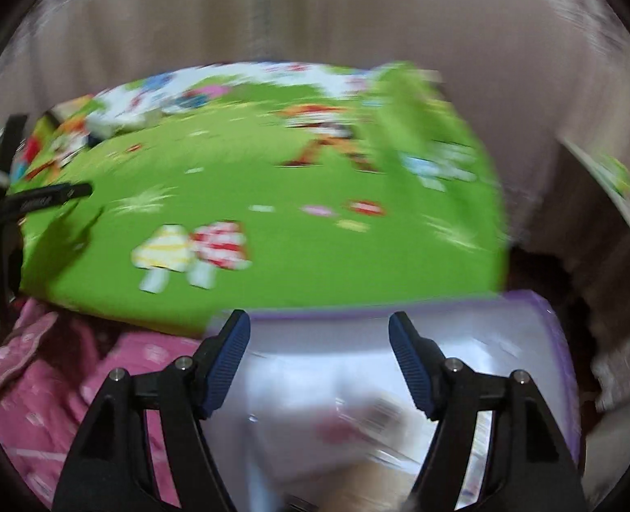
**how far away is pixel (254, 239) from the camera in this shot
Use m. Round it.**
approx. 0.22m

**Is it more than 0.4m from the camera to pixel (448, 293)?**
nope

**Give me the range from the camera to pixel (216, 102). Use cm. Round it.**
approx. 45cm

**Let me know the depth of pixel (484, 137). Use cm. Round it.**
approx. 54cm

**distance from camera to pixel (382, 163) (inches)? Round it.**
approx. 12in

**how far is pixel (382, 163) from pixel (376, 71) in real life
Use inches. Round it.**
approx. 13in

